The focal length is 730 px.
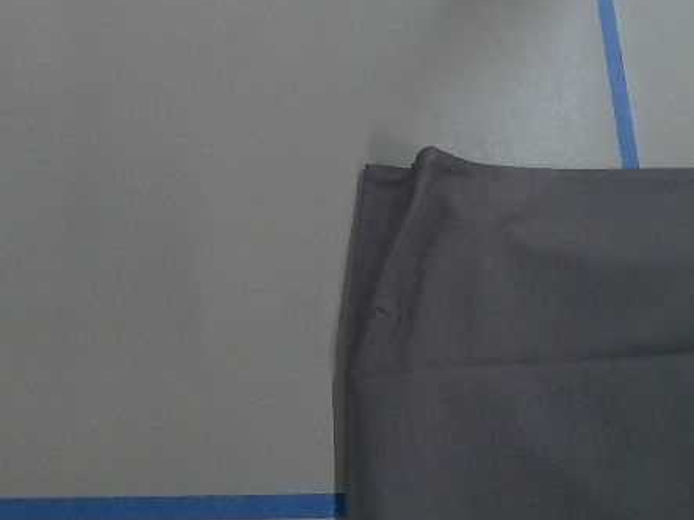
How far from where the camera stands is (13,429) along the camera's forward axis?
12.43 inches

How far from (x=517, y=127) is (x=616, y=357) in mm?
131

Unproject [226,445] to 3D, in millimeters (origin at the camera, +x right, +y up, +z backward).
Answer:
(-53, -82, -326)

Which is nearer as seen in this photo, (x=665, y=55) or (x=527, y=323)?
(x=527, y=323)

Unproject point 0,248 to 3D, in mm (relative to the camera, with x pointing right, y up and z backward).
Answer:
(-159, 5, -336)

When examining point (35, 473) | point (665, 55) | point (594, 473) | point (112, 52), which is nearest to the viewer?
point (35, 473)

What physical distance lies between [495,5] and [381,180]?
0.134 m

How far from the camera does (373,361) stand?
0.344 m

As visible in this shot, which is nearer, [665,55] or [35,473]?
[35,473]

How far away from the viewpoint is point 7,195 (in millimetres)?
343

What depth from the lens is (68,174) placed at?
1.149 ft

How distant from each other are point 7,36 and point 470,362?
0.928 ft

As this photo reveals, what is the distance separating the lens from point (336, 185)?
369mm

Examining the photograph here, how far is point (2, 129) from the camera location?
0.351 metres

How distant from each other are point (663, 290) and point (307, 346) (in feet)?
0.609

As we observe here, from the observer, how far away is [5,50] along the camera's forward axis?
0.363m

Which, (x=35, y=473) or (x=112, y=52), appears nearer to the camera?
(x=35, y=473)

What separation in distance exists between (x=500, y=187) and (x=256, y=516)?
199 millimetres

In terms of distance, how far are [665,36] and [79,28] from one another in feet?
1.089

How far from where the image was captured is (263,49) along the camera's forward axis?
38.4 centimetres

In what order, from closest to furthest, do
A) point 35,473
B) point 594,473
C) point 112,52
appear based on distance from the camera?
point 35,473
point 594,473
point 112,52

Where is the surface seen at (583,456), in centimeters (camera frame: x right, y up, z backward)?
(11.1, -9.2, -34.5)

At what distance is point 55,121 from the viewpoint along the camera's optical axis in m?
0.356
